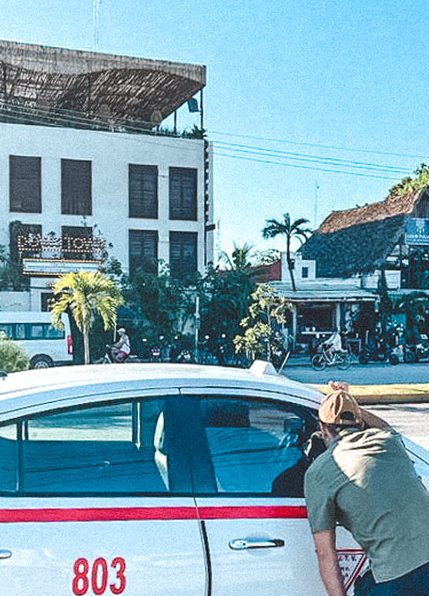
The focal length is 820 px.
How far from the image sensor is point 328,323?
40509mm

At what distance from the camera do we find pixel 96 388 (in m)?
3.41

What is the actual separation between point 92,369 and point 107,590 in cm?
109

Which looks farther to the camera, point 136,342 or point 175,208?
point 175,208

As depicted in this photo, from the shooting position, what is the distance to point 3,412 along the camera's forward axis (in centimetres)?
327

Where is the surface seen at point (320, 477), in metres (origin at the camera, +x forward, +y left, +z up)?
(2.92, -0.38, -0.65)

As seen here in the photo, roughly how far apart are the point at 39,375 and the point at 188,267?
33.7 metres

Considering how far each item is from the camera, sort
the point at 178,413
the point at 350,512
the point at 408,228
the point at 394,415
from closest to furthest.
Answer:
the point at 350,512
the point at 178,413
the point at 394,415
the point at 408,228

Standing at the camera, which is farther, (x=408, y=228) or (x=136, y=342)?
(x=408, y=228)

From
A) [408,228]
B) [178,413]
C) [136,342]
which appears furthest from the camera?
[408,228]

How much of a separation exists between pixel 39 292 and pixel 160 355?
7293mm

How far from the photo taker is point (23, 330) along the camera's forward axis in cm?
2612

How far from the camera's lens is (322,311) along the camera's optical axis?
40.5 m

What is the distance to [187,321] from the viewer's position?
33085 mm

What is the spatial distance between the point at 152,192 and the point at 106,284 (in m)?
18.5

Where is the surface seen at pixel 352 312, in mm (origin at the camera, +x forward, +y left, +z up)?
(40170, -6821, -703)

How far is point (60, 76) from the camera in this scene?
36.5 metres

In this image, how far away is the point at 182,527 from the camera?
3.20 meters

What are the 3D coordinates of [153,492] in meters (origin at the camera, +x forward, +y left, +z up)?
(3.27, 0.24, -0.78)

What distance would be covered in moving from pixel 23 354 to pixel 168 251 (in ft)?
71.7

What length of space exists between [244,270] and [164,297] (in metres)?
3.23

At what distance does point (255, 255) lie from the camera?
1246 inches

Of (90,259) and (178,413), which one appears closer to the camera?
(178,413)
